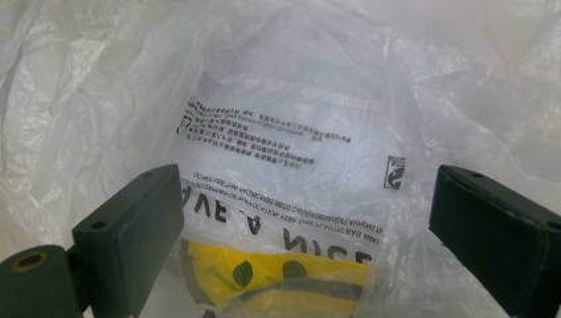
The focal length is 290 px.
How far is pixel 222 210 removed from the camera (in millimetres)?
167

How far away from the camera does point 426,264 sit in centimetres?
13.7

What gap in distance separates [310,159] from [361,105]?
0.053m

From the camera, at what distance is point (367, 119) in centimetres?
18.9

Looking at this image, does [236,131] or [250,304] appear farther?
[236,131]

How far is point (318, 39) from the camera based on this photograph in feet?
0.720

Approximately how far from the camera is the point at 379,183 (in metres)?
0.172

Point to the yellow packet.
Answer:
[278,274]

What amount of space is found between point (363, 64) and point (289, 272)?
0.152m

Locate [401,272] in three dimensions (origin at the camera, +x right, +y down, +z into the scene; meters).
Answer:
(0.058, 0.055, 0.137)

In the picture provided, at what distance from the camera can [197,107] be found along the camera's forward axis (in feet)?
0.644

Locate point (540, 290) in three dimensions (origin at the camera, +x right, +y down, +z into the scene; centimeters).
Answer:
(5.9, 3.0, 6.5)

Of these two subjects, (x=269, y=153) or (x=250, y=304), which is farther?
(x=269, y=153)

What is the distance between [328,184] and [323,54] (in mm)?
102

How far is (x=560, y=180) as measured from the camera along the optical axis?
153 millimetres

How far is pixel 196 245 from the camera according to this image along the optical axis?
16.1cm

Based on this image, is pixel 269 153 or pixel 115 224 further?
pixel 269 153

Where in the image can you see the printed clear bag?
(278, 100)
